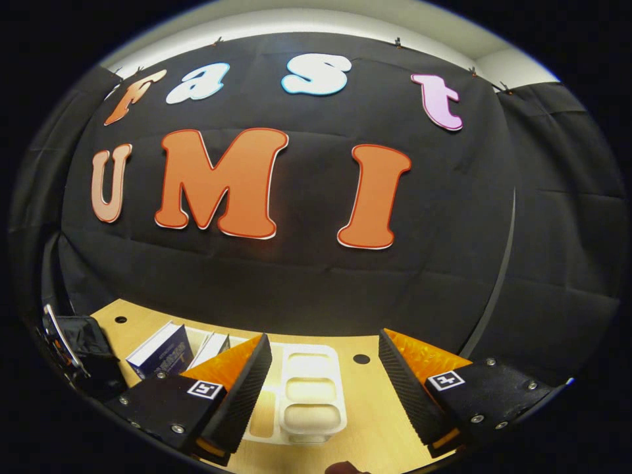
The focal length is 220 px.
In camera coordinates, the point at (315, 258) has a depth of 20.8 inches.
Checking the point at (304, 319) against the point at (312, 236), the farther from the camera turns out to be the point at (304, 319).
The point at (230, 282) is at a depth of 21.4 inches.
Of the two, the point at (158, 365) and the point at (423, 214), the one nearest the camera is the point at (158, 365).
The range from the camera to the point at (219, 307) is 22.7 inches.
